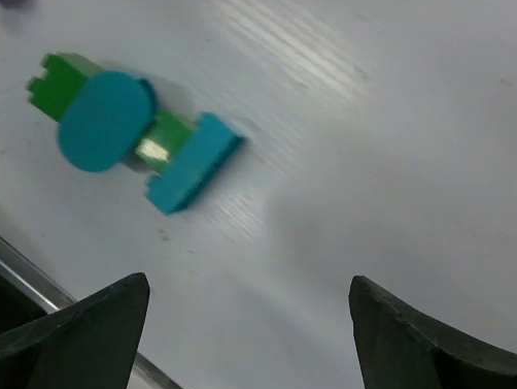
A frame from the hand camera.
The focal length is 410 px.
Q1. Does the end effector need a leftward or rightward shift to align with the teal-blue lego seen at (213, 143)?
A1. Left, as far as I can tell.

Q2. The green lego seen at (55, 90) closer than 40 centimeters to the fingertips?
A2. Yes.

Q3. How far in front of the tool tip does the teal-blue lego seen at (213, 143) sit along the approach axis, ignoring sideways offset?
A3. I'd say 9.9 centimeters.

